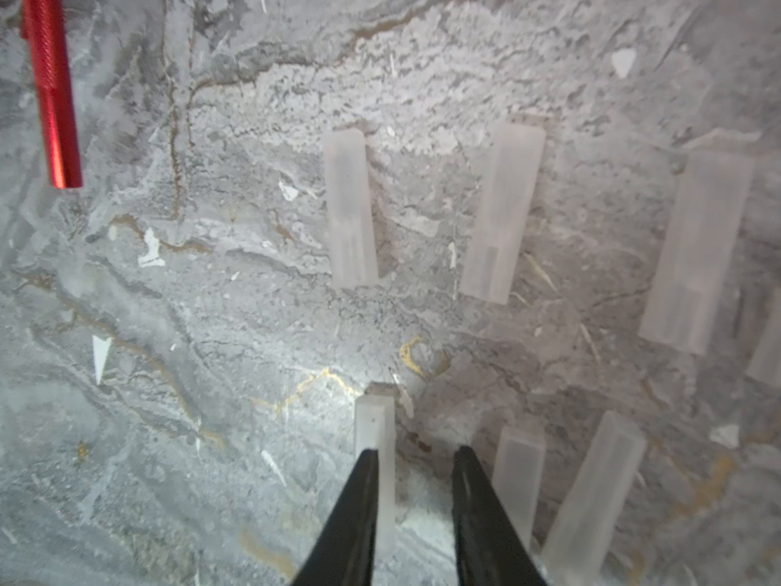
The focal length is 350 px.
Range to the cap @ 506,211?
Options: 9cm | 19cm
9cm
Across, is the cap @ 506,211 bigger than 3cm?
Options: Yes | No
No
